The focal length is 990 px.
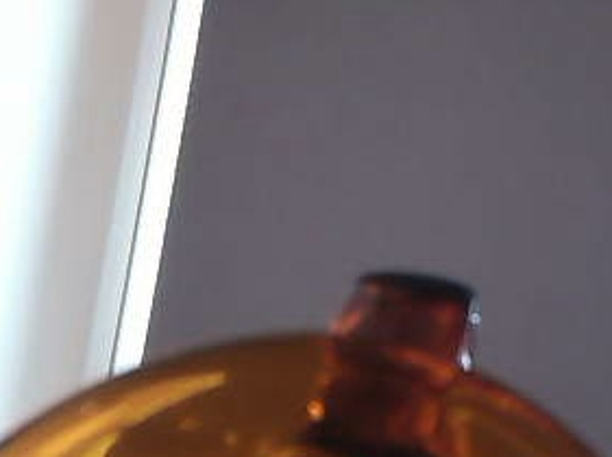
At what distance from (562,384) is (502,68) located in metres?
0.173

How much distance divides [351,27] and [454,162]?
97 mm

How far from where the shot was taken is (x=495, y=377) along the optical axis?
51.7 cm

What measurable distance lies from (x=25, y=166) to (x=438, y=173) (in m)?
0.209

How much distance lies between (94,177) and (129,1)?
9.8cm

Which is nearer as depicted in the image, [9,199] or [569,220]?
[9,199]

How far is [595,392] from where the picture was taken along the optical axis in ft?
1.654

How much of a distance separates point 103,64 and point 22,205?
9.7cm

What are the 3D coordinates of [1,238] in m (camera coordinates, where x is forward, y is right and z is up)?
(0.466, -0.136, -0.005)

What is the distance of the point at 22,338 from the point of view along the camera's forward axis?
1.630 ft

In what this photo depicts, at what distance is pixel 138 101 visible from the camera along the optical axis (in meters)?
0.578

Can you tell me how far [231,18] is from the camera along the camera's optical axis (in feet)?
1.893

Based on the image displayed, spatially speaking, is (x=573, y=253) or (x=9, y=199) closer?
(x=9, y=199)

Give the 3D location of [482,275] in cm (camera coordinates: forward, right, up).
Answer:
(52.5, 9.5, -2.5)

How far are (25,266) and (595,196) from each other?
0.288 m

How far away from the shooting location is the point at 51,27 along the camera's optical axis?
1.579ft

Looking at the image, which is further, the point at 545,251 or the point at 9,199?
the point at 545,251

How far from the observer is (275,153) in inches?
22.13

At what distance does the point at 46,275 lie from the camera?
50.9 centimetres

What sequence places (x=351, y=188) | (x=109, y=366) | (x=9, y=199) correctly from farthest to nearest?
(x=109, y=366), (x=351, y=188), (x=9, y=199)

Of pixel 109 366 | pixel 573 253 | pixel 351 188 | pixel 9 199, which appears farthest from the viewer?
pixel 109 366

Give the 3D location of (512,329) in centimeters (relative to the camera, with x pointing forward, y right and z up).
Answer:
(51.8, 11.0, -5.4)

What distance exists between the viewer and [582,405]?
19.91 inches
